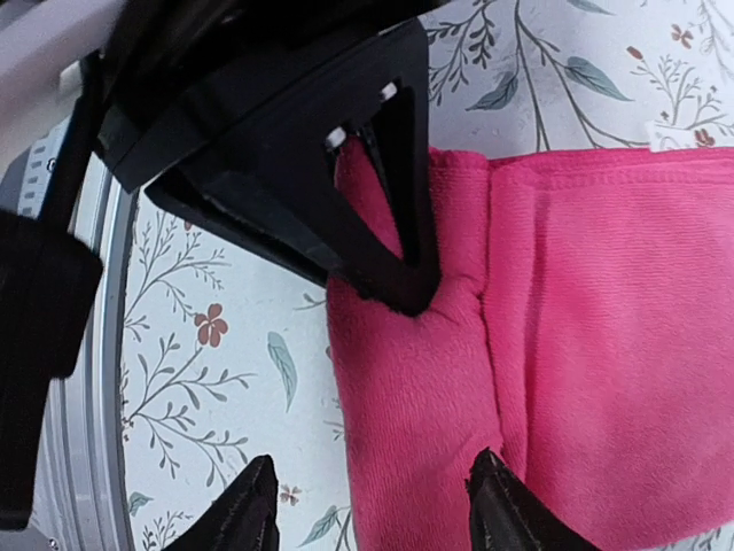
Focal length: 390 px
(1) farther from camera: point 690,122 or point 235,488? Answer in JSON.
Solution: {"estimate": "point 690,122"}
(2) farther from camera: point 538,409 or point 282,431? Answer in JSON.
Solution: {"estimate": "point 282,431"}
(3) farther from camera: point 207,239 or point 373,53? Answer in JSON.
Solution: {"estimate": "point 207,239"}
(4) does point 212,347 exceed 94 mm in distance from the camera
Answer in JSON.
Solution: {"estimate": true}
